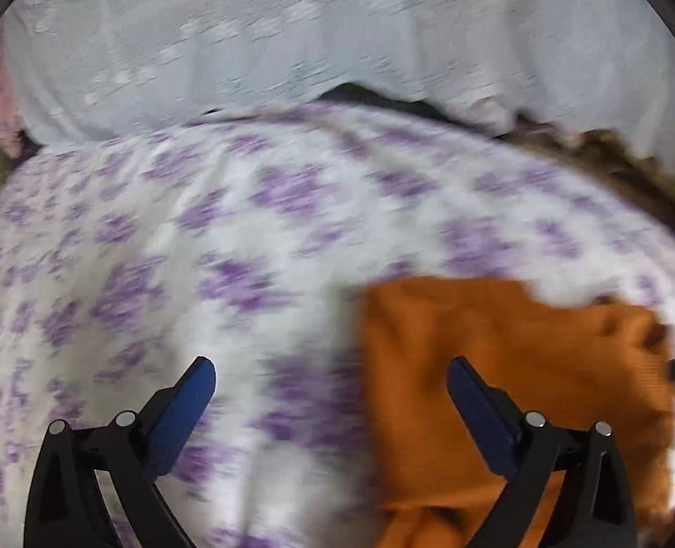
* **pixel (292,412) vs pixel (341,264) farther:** pixel (341,264)
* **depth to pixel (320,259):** 196 mm
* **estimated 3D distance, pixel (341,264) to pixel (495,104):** 362 mm
